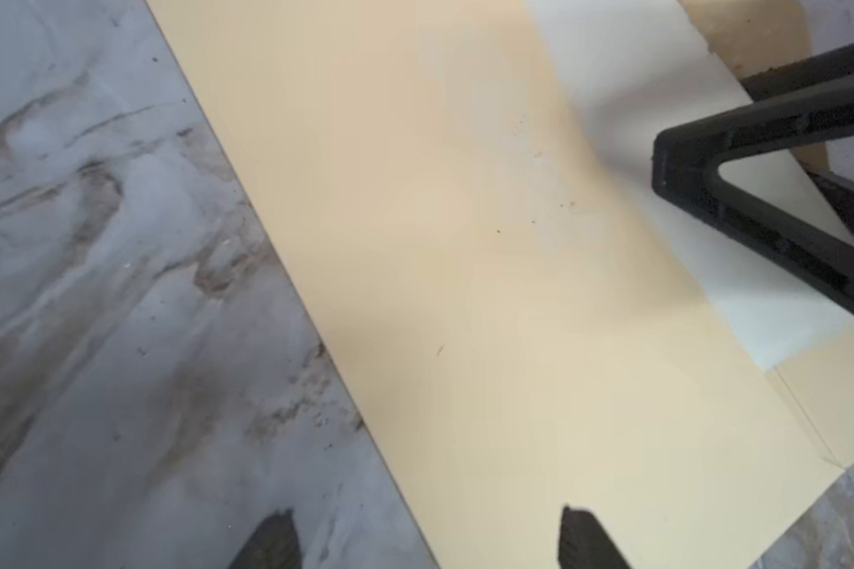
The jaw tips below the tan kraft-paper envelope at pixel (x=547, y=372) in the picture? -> yes
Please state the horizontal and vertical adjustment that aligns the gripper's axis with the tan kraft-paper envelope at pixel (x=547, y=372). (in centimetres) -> 3.4 to the right, 2.5 down
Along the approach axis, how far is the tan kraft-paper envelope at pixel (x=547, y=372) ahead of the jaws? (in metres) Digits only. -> 0.070
